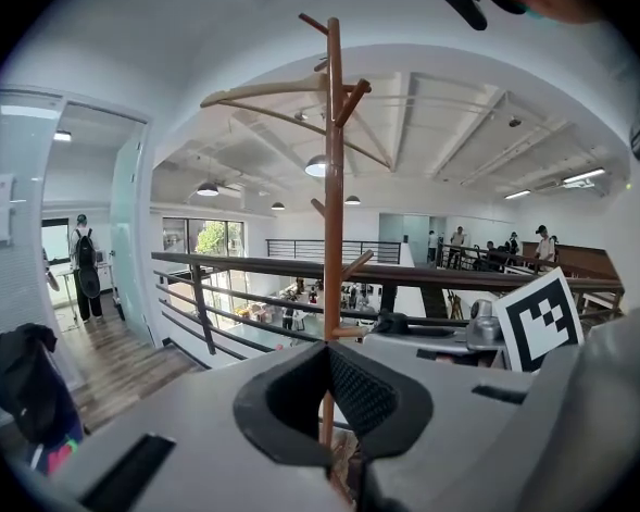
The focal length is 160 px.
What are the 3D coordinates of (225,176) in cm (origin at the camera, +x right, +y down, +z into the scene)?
(-278.5, -235.2, 422.7)

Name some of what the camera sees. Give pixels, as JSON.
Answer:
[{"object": "pale wooden hanger", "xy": [264, 92]}]

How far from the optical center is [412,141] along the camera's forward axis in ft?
10.827

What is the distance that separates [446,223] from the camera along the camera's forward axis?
503.5 cm

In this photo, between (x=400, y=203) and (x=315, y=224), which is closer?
(x=400, y=203)

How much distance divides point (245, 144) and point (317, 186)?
2.920 metres

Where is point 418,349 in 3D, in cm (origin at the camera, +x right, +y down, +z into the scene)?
(8.0, 7.6, 11.0)

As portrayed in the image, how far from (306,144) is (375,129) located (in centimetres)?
163.5

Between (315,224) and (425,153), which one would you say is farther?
(315,224)

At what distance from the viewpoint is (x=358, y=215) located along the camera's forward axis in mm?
5823

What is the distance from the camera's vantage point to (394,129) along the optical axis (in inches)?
117.58

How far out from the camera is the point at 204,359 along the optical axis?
1.188 metres

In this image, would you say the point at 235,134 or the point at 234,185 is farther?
the point at 234,185

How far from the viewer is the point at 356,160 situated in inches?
173.77

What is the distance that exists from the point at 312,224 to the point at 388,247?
9.797ft

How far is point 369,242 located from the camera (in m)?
5.787

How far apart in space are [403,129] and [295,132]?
2446 mm

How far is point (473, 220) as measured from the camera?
4.478 m
